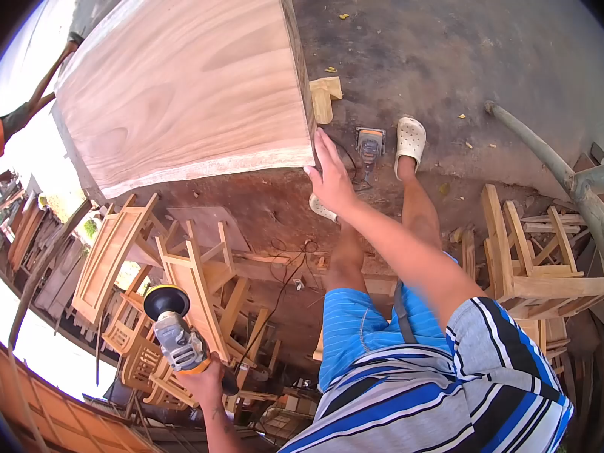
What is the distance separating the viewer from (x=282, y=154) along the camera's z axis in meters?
0.428

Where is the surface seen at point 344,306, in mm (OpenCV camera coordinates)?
(105, 200, 554)

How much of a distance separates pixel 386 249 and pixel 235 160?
0.346 m

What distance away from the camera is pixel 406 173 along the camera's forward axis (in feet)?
2.498

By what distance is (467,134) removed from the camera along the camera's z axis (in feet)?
2.200

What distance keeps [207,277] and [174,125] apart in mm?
1376

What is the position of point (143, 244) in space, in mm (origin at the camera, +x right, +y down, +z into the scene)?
(-1221, 127, 1490)

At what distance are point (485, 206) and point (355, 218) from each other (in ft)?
2.675

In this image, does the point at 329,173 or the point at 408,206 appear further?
the point at 408,206

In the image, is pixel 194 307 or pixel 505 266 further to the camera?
pixel 194 307

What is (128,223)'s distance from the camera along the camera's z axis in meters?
1.465

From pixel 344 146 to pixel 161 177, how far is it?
67.9 centimetres

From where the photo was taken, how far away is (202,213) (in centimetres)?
172.7

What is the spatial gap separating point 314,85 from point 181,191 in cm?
133.8

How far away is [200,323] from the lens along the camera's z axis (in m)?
1.638

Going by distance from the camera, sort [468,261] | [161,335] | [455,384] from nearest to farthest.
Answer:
[455,384] → [161,335] → [468,261]

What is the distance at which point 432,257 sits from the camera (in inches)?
11.13

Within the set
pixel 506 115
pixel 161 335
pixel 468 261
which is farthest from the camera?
pixel 468 261

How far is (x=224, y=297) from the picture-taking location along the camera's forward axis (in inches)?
85.40

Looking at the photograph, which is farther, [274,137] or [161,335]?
[274,137]

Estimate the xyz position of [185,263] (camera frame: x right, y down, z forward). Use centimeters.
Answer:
(-80.9, 25.1, 145.9)

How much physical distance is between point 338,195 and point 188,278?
1.491m

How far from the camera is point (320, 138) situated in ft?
1.324
